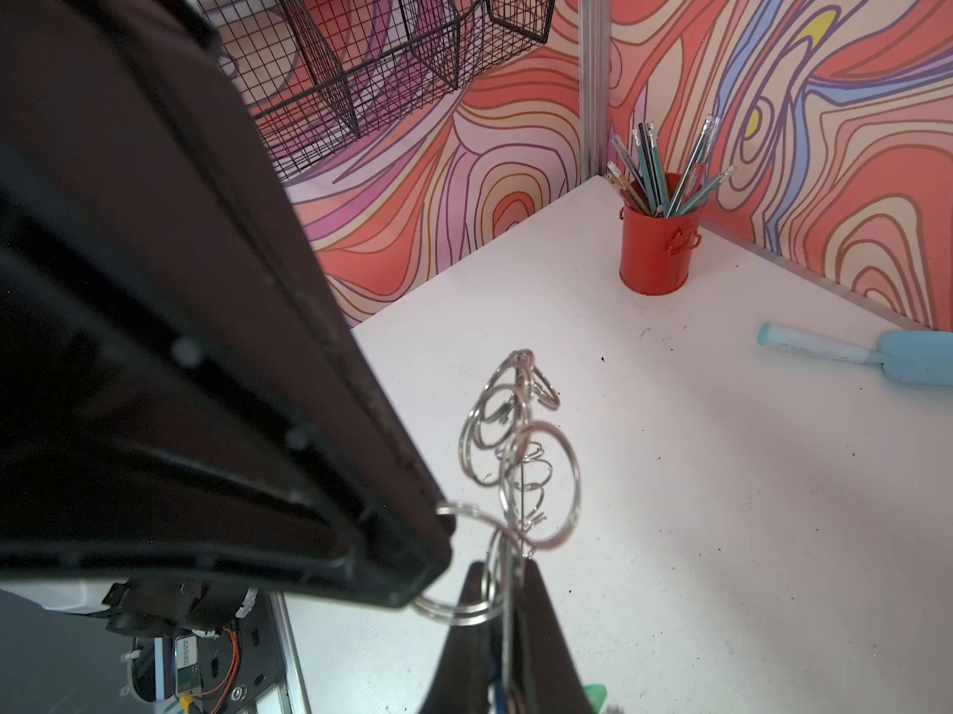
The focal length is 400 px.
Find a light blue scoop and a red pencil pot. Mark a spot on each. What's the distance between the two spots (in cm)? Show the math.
Light blue scoop: at (920, 358), depth ≈ 41.5 cm
Red pencil pot: at (658, 241), depth ≈ 48.8 cm
Gap in the image plane ≈ 27.8 cm
Depth gap = 48.8 - 41.5 = 7.3 cm
Distance = sqrt(gap in the image plane^2 + depth gap^2) = sqrt(27.8^2 + 7.3^2) = 28.7 cm
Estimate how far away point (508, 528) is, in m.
0.08
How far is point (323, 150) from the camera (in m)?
0.52
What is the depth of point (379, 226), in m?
0.62
